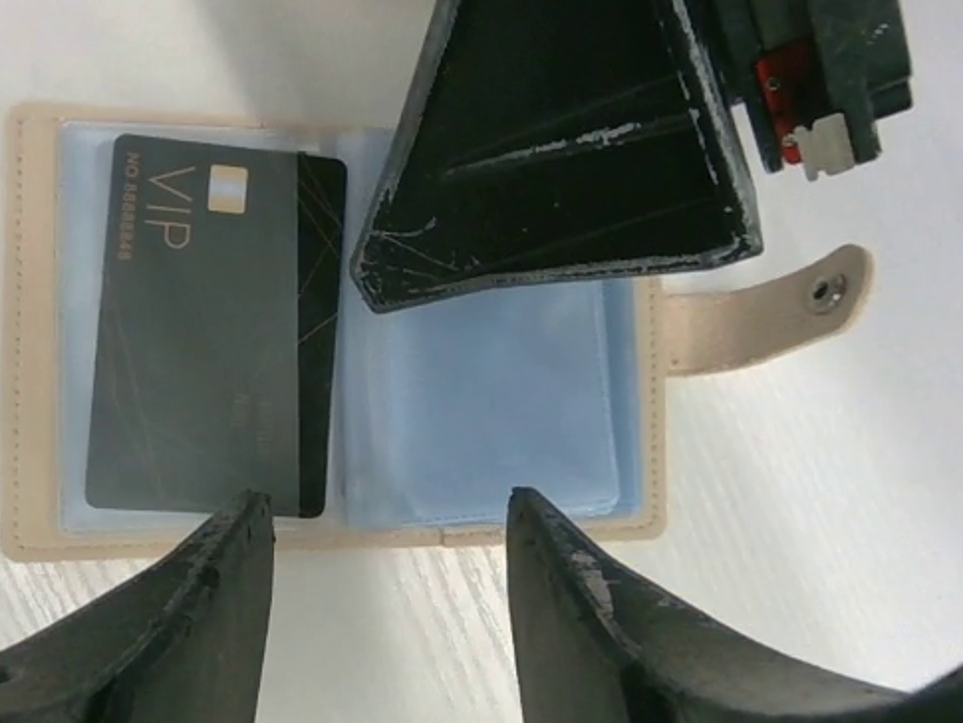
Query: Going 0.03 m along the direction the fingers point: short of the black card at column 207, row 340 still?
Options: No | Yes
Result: Yes
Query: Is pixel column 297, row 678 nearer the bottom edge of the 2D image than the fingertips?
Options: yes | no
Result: yes
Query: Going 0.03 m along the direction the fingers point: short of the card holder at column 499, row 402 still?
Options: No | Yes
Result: Yes
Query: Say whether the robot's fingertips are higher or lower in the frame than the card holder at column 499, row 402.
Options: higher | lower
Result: lower
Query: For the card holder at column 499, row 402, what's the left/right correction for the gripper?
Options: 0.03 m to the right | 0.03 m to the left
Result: 0.03 m to the right
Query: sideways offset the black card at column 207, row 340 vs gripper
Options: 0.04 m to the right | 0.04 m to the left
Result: 0.04 m to the left
